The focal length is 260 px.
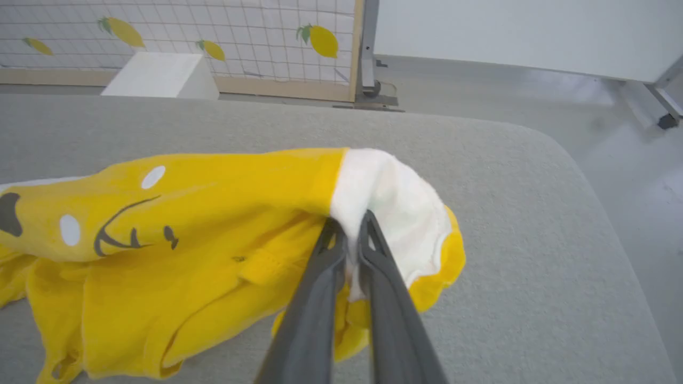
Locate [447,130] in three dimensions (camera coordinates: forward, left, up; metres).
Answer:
(0.354, -0.145, 0.080)

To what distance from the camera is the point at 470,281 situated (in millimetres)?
245

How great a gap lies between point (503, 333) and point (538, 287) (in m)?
0.063

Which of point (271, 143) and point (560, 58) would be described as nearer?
point (271, 143)

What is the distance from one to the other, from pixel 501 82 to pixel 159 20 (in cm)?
117.4

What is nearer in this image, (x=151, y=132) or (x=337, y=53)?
(x=151, y=132)

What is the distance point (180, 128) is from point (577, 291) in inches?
18.55

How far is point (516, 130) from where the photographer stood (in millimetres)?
370

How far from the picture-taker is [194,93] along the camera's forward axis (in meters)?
0.759

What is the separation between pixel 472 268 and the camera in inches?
9.92

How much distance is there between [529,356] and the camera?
0.718ft

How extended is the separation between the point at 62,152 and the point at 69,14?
2.311ft

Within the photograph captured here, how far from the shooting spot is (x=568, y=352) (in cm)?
22.2

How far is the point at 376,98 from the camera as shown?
90.2 centimetres

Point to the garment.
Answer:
(213, 234)

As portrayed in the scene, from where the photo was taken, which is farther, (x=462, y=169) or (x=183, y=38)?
(x=183, y=38)

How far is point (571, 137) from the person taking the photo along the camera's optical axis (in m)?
0.904

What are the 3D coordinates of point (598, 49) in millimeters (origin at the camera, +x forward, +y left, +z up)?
(874, -909, 495)
